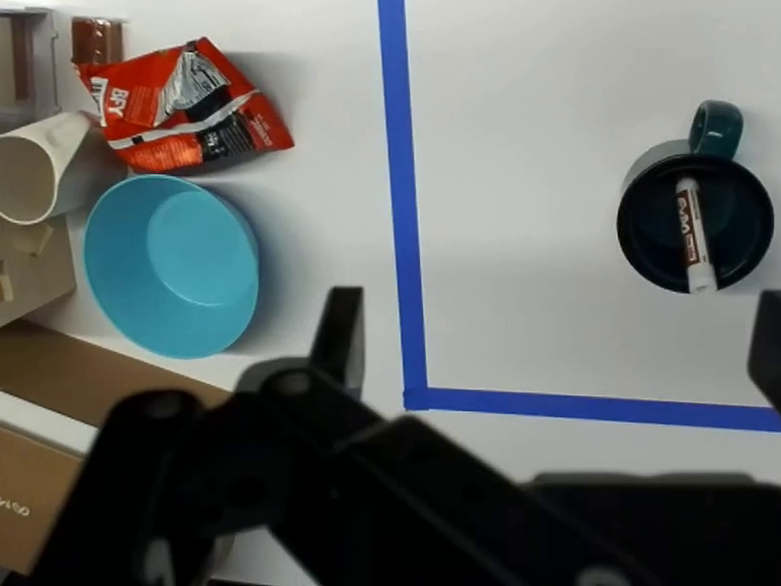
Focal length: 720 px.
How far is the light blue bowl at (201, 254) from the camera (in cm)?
69.5
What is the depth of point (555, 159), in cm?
60.9
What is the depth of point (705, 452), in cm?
65.1
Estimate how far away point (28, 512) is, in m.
0.678
